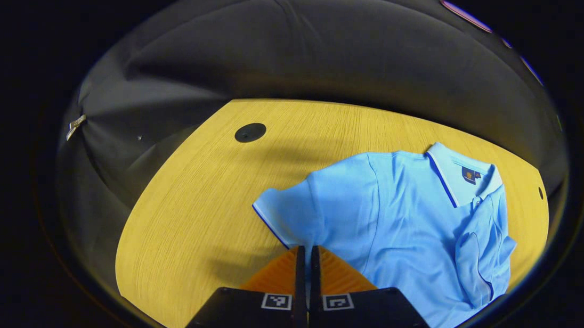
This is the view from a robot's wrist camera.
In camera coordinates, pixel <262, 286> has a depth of 72mm.
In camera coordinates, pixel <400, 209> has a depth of 149mm.
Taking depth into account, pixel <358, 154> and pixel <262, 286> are 193mm apart.
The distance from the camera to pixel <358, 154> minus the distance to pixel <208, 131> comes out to -80mm.
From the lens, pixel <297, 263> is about 102mm away.
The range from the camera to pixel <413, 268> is 99mm.
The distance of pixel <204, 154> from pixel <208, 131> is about 73mm.
